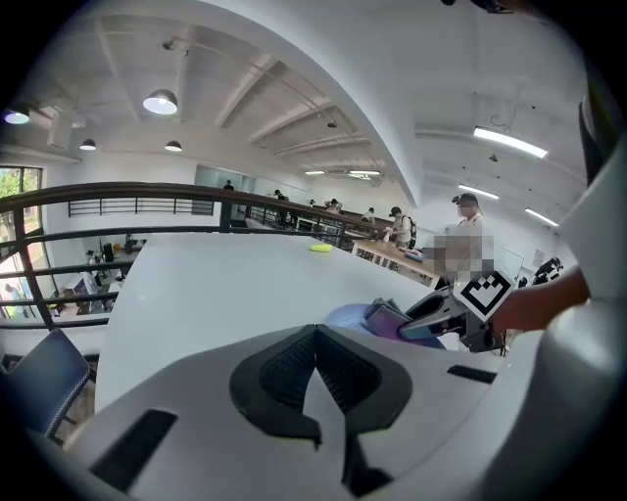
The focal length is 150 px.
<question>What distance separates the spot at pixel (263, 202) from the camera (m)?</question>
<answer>Approximately 0.917 m</answer>
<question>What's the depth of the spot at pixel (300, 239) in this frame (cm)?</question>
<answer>Approximately 103.7 cm</answer>
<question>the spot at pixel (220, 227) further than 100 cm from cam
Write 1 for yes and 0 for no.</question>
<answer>0</answer>
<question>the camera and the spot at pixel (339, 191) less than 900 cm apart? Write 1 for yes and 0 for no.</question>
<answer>1</answer>
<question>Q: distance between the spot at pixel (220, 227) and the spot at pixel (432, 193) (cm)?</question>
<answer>Approximately 645.2 cm</answer>
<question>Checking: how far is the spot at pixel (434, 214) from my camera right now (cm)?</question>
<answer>Approximately 447.3 cm</answer>
